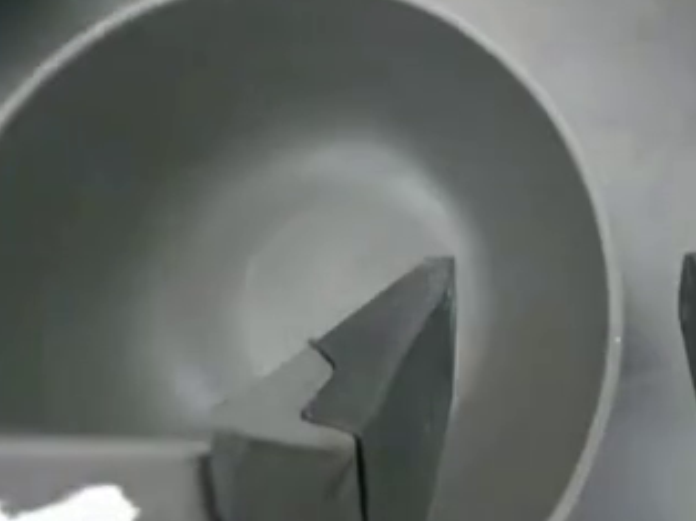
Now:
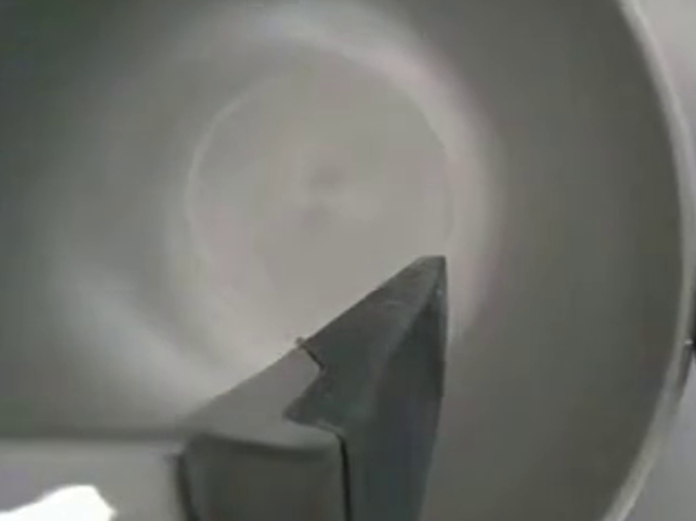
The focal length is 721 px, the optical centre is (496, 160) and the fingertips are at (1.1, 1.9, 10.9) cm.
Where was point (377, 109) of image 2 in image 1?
[390, 222]
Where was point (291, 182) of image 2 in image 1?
[327, 280]
